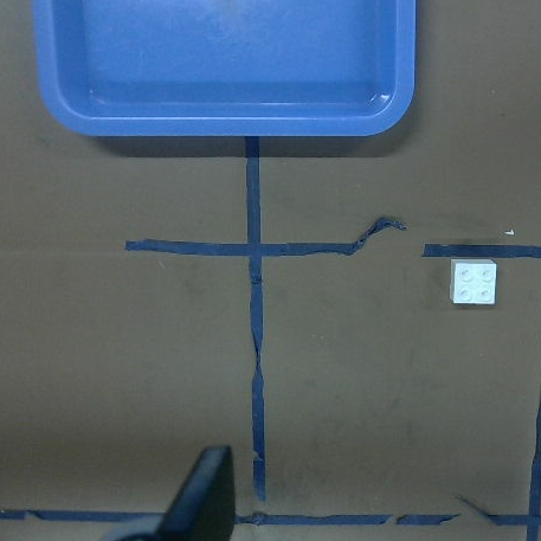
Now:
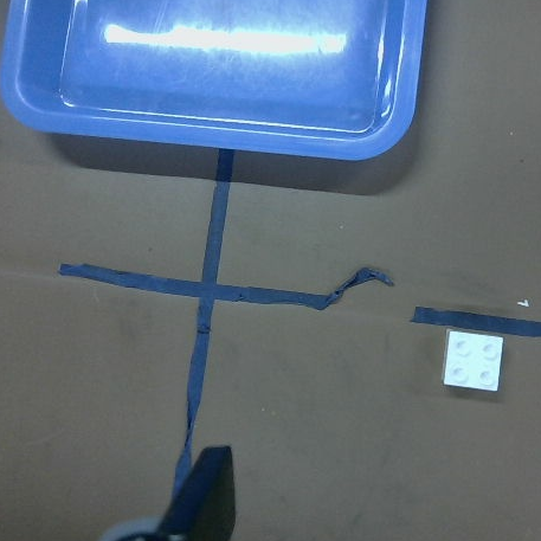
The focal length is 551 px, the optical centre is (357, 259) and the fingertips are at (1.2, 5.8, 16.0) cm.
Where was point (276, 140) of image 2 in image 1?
[296, 124]
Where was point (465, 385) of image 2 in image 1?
[470, 302]
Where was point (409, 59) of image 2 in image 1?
[404, 54]
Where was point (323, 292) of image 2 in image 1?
[350, 241]
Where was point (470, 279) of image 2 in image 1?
[467, 218]
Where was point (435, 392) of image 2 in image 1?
[445, 308]
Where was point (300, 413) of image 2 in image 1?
[342, 335]
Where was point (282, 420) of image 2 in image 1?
[329, 342]
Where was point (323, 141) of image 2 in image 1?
[337, 122]
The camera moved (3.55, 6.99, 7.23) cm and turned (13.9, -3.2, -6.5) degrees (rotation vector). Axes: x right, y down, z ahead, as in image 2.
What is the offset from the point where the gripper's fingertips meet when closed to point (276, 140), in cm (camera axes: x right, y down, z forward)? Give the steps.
Match in image 1: (296, 124)
Lens distortion: small
With the camera's turn undone = (296, 124) rotated by (-13.9, 3.2, 6.5) degrees = (336, 256)
Shift in y = 256 - 140 = 116 px
Pixels from centre = 256 - 259 = -3 px
Depth = (focal length * move down - pixels from centre * move ahead) / shift = (551 * 6.99 - (-3) * 7.23) / 116 = (3851.49 - (-21.69)) / 116 = 3873.18 / 116 = 33.4 cm
Right of the camera = (x - centre x) * depth / focal length = (276 - 357) * 33.4 / 551 = -4.9 cm
Down from the camera = (y - centre y) * depth / focal length = (140 - 259) * 33.4 / 551 = -7.2 cm
From the fingertips = (right, down, depth) - fingertips = (-4.9, -7.2, 33.4) - (1.2, 5.8, 16.0) = (-6.1, -13.0, 17.4) cm
Would the fingertips close on that exact spot? no
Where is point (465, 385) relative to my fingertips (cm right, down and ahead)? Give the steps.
Match in image 1: (470, 302)
Lens distortion: small
With the camera's turn undone = (470, 302) rotated by (-13.9, 3.2, 6.5) degrees = (496, 459)
Shift in y = 459 - 385 = 74 px
Pixels from centre = 459 - 259 = 200 px
Depth = (focal length * move down - pixels from centre * move ahead) / shift = (551 * 6.99 - 200 * 7.23) / 74 = (3851.49 - 1446) / 74 = 2405.49 / 74 = 32.5 cm
Right of the camera = (x - centre x) * depth / focal length = (465 - 357) * 32.5 / 551 = 6.4 cm
Down from the camera = (y - centre y) * depth / focal length = (385 - 259) * 32.5 / 551 = 7.4 cm
From the fingertips = (right, down, depth) - fingertips = (6.4, 7.4, 32.5) - (1.2, 5.8, 16.0) = (5.2, 1.6, 16.5) cm
Would the fingertips close on that exact spot? no
